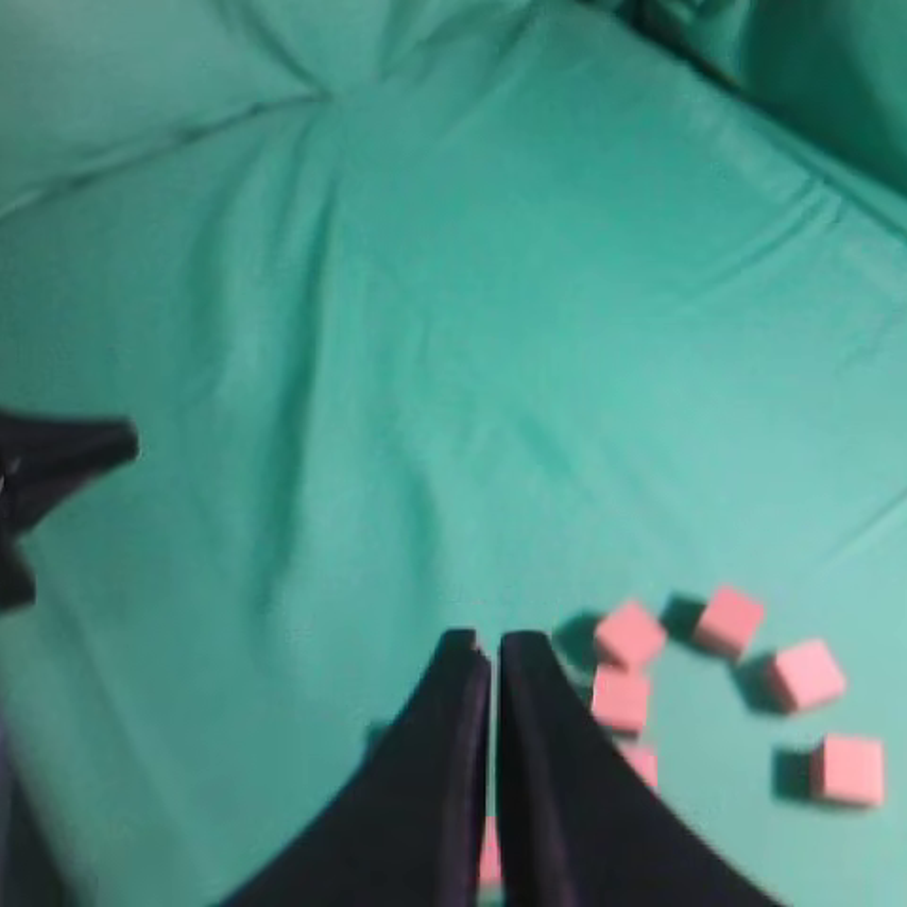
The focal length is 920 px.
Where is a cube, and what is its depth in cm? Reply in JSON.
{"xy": [732, 615], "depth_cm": 53.9}
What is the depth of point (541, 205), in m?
0.79
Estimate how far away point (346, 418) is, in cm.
66.1
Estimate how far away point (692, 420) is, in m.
0.65
